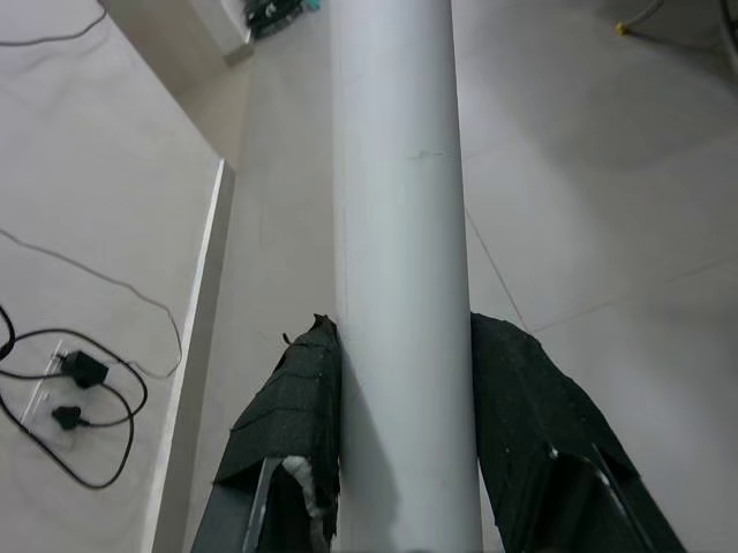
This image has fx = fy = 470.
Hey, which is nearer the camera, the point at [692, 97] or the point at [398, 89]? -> point at [398, 89]
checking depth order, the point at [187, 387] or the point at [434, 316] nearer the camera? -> point at [434, 316]
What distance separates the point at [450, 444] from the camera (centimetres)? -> 8.0
